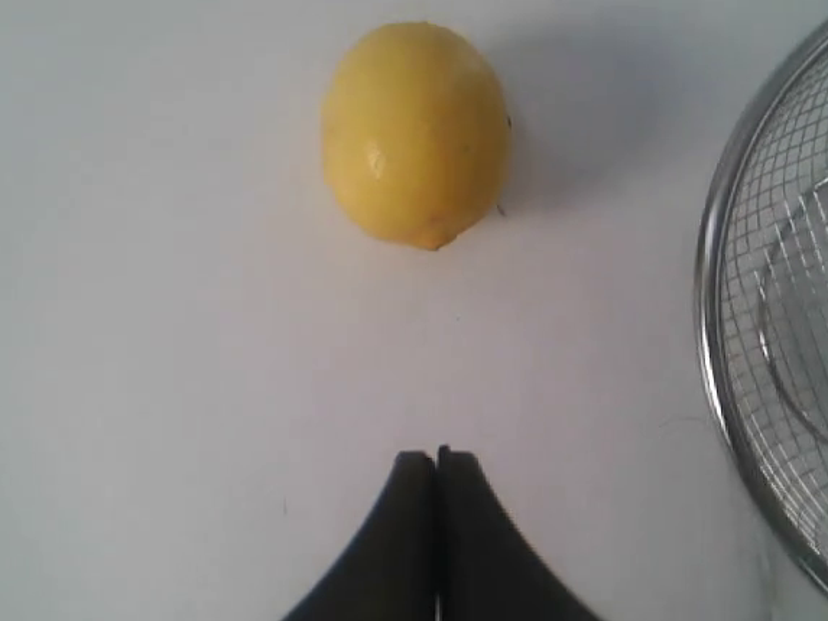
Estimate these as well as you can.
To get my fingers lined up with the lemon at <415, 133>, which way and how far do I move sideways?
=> For the lemon at <415, 133>: 0.4cm left.
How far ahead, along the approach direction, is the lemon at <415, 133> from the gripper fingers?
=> 9.9cm or so.
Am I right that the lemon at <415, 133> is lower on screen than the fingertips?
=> No.
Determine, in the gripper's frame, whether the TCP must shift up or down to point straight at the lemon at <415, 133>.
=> You'd move up.
